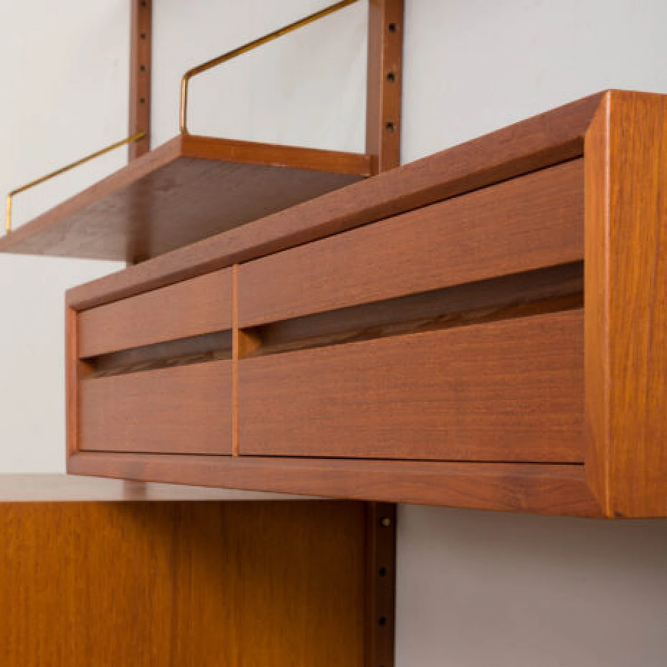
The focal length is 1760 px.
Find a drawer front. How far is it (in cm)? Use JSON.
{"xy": [425, 395], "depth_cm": 124.2}
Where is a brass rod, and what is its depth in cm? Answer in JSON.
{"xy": [63, 171], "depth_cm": 221.8}
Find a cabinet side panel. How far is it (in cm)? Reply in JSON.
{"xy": [597, 304], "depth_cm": 107.6}
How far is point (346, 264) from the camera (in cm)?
134.3
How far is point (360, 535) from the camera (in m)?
1.946
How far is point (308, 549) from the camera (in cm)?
190.6
